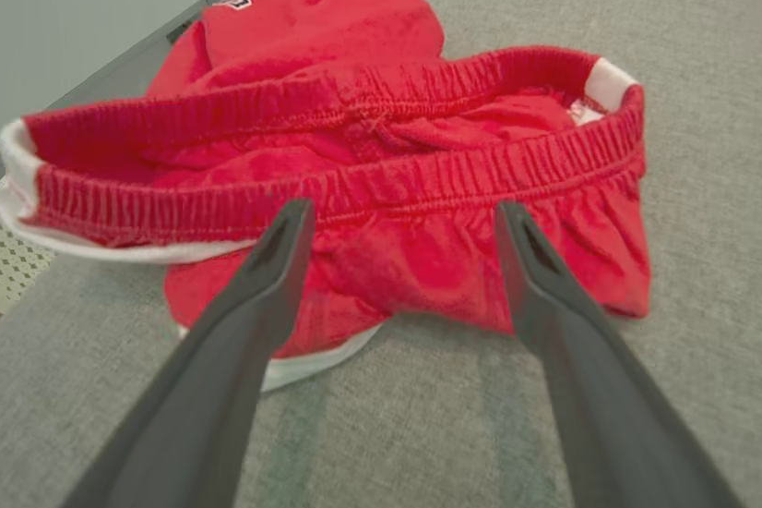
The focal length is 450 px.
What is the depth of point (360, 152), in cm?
14.4
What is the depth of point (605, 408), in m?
0.06
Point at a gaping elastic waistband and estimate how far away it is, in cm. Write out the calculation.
Position in the image: (352, 186)
Endpoints: (14, 190), (642, 102)
Size in pixels = √((642 - 14)² + (190 - 102)²) = 634 px
Physical size ≈ 18.5 cm
Distance from the camera = focal length × physical size / size in pixels = 450 × 18.5 / 634 = 13.1 cm
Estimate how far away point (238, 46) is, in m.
0.18
